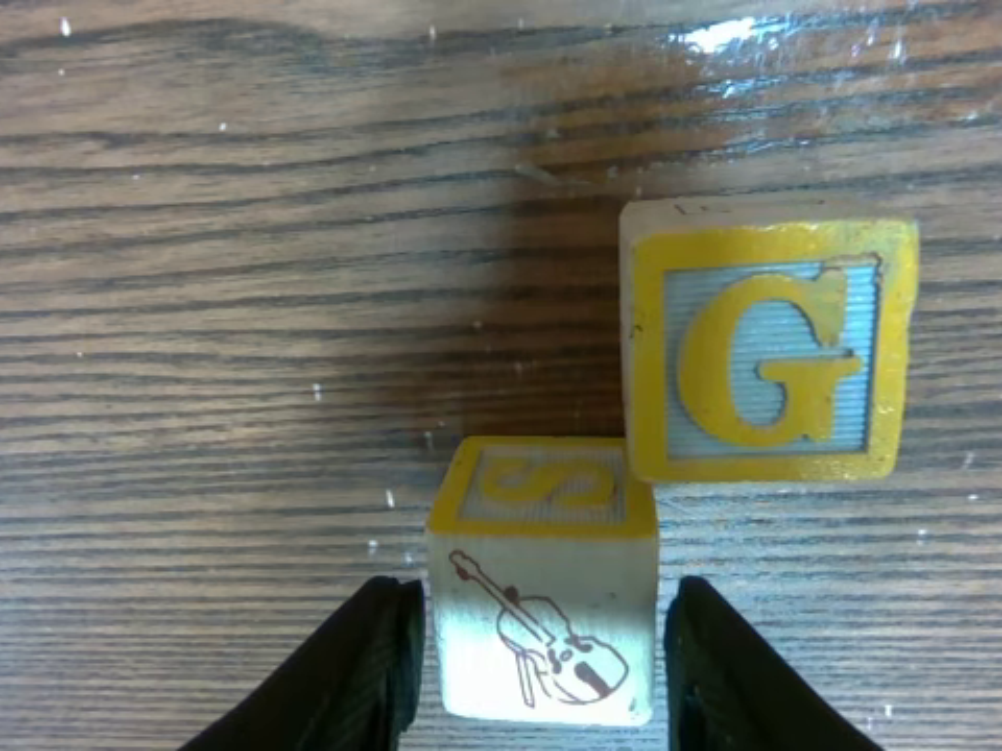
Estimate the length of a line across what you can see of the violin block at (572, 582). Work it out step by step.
Physical size: about 2.9 cm
Edges: (431, 582), (656, 582)
Size in pixels = 656 - 431 = 225 px
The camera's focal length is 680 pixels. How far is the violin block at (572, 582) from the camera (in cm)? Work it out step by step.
Distance = focal length * physical size / size in pixels = 680 * 2.9 / 225 = 8.8 cm
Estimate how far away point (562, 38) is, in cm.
9.3
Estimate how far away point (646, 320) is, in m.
0.073
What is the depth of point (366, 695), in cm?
7.3
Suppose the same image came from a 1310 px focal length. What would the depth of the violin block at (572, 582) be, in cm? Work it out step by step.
Distance = focal length * physical size / size in pixels = 1310 * 2.9 / 225 = 16.9 cm
